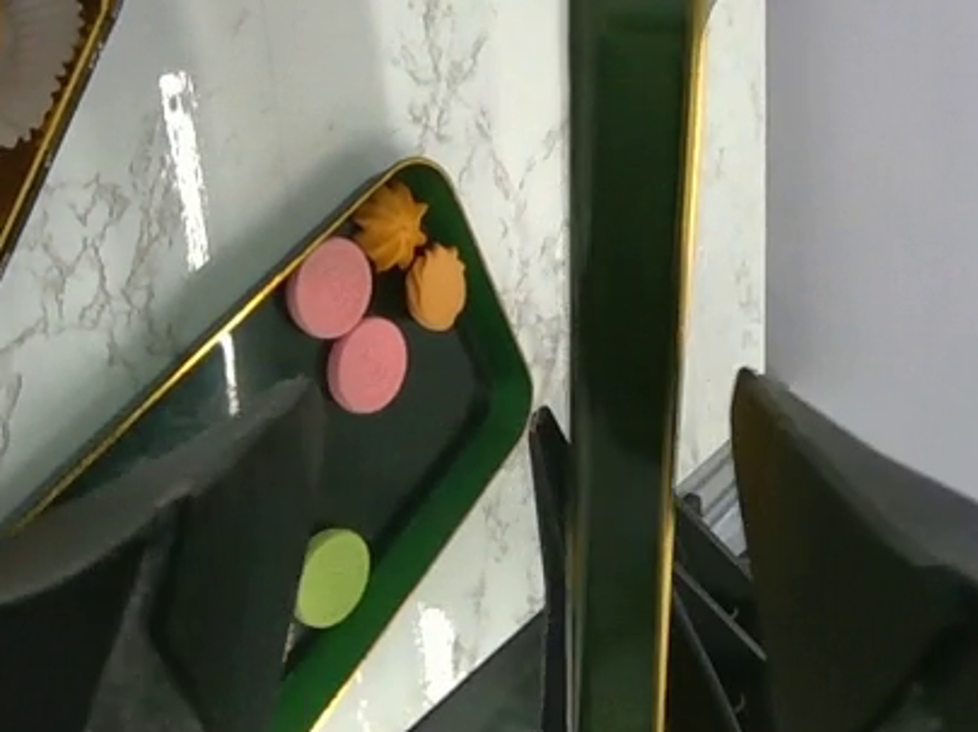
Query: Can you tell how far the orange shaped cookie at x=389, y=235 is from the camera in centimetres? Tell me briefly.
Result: Close to 43.4 cm.
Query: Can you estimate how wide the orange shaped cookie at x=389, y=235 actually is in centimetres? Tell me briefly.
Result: Around 3.4 cm across.
